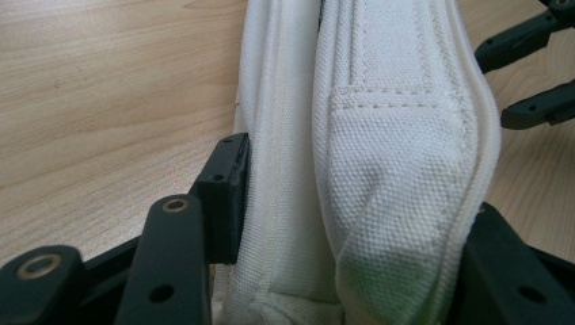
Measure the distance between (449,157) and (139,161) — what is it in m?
0.113

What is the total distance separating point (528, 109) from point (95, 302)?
0.646ft

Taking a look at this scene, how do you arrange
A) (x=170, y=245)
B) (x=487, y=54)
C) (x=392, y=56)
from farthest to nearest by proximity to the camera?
1. (x=487, y=54)
2. (x=392, y=56)
3. (x=170, y=245)

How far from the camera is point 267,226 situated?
90 mm

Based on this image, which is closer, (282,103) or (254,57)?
(282,103)

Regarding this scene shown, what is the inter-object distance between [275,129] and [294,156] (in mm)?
12

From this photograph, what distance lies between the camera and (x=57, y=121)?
0.120 meters

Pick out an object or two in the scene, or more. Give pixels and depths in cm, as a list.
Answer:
- white fabric (380, 155): 7.3 cm

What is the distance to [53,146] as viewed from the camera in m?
0.115

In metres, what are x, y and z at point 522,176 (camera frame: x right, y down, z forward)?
(0.158, 0.009, 0.196)

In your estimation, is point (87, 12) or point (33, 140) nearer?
point (33, 140)

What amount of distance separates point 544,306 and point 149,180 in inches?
4.84

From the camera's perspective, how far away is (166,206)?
0.074 metres

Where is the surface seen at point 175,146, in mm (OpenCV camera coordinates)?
(-50, -7, 130)

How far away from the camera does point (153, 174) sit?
0.399 ft

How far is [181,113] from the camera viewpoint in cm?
13.9

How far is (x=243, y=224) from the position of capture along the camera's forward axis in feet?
0.294

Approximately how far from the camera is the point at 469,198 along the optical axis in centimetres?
6.5
